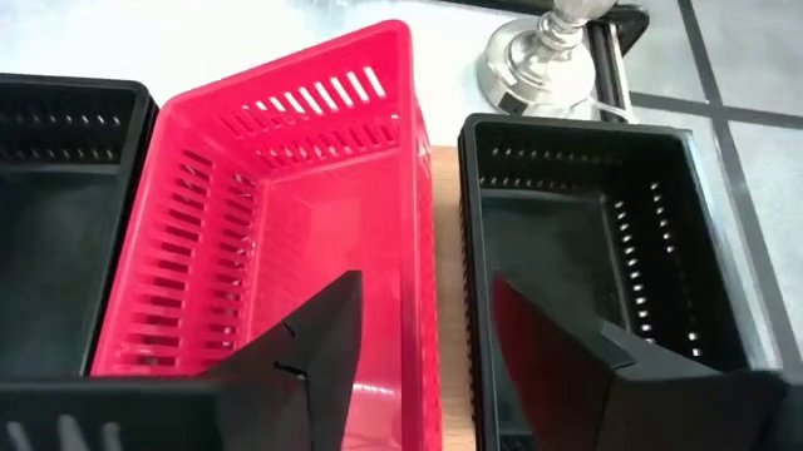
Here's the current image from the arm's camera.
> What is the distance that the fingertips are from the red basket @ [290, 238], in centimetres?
Roughly 12.8 centimetres
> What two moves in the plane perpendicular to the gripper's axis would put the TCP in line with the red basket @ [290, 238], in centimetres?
Left by 7.0 centimetres, then down by 2.5 centimetres
